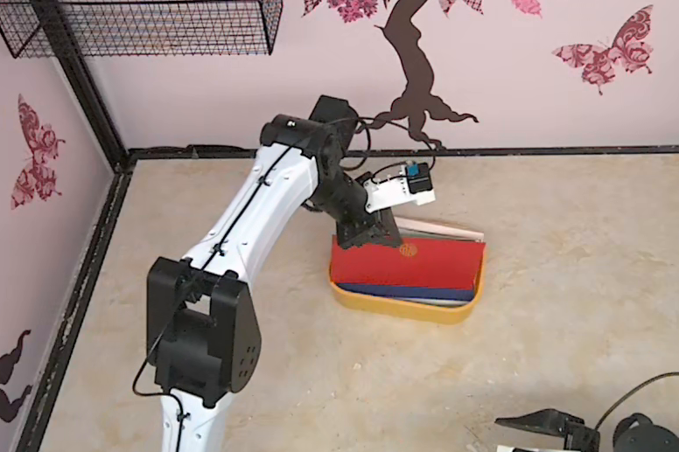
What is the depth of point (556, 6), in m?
1.055
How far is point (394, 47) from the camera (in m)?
1.128
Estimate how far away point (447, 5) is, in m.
1.064
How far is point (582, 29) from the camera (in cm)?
108.5
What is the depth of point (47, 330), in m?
1.043
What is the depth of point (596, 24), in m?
1.082
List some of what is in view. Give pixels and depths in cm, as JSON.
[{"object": "black wire basket", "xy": [42, 11], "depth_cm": 100.1}]
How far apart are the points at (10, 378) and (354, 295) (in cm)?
52.0
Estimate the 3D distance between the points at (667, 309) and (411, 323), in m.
0.412
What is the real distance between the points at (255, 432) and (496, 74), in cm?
73.5
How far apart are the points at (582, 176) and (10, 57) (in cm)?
96.1
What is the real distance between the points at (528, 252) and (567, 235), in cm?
8.1
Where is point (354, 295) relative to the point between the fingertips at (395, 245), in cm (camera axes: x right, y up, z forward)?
-6.2, -8.0, 5.9
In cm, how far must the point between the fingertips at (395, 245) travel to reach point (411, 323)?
15.3
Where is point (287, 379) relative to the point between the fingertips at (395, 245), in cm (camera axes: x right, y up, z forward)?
-16.2, -20.4, 3.9
